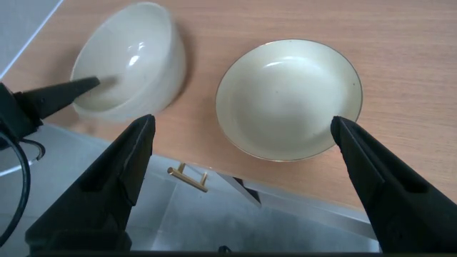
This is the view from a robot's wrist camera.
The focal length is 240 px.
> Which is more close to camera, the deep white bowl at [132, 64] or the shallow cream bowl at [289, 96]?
the shallow cream bowl
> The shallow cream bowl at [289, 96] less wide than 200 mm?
yes
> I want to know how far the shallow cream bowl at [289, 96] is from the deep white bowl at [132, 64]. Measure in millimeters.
roughly 271 mm
